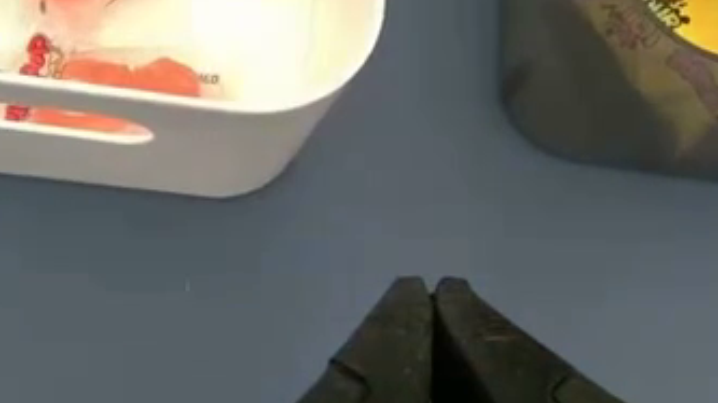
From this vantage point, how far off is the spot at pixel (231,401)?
182 mm
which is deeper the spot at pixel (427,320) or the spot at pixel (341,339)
The spot at pixel (341,339)
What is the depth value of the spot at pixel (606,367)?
203 mm
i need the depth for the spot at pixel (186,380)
181 mm
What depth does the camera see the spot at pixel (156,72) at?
191 mm
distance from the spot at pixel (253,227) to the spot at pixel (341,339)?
39 mm
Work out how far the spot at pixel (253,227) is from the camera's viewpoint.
197 mm
